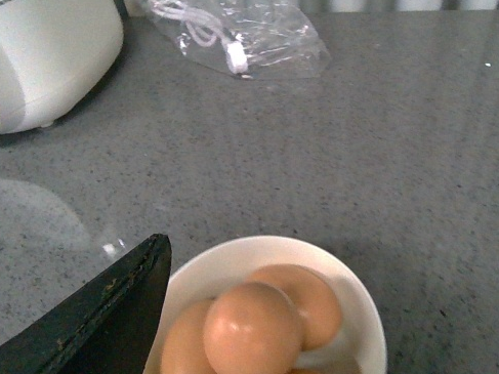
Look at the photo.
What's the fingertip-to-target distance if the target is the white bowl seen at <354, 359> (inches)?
5.2 inches

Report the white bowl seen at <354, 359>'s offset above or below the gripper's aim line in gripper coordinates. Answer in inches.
down 4.7 inches

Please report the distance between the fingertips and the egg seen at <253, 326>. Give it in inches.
3.1 inches

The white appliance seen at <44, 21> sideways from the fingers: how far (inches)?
left 8.4 inches

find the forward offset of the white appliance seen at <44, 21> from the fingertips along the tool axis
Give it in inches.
10.4 inches

